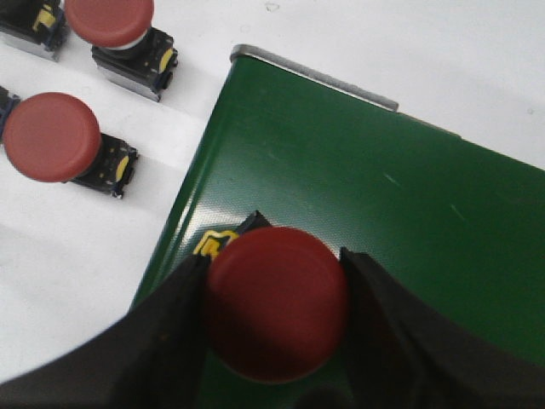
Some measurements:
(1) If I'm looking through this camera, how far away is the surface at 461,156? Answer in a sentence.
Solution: By my estimate, the surface at 461,156 is 7.6 in from the camera.
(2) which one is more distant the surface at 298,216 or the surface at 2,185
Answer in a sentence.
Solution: Between the surface at 298,216 and the surface at 2,185, the one lying at greater depth is the surface at 2,185.
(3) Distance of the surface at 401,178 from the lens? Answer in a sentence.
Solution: The surface at 401,178 lies at roughly 7.5 in from the camera.
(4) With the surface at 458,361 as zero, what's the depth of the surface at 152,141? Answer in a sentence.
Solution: Measured from the camera, the surface at 152,141 sits behind the surface at 458,361 by 7.6 in.
